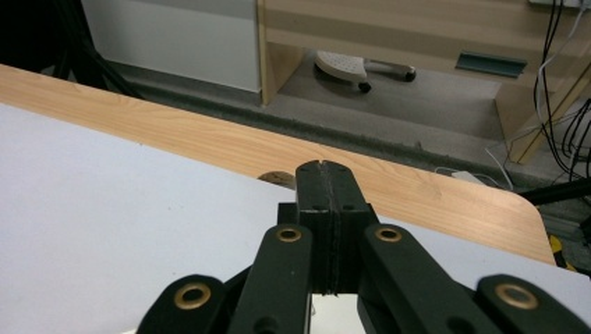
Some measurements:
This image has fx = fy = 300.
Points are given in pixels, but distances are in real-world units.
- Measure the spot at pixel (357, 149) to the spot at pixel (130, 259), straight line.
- Approx. 49.3 inches.
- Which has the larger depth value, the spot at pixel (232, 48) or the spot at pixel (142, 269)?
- The spot at pixel (232, 48).
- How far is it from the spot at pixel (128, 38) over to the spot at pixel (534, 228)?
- Approx. 69.4 inches.
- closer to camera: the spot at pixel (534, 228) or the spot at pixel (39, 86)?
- The spot at pixel (534, 228).
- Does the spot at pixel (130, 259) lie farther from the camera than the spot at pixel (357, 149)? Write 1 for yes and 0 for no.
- 0
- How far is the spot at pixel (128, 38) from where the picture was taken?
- Approx. 59.3 inches.
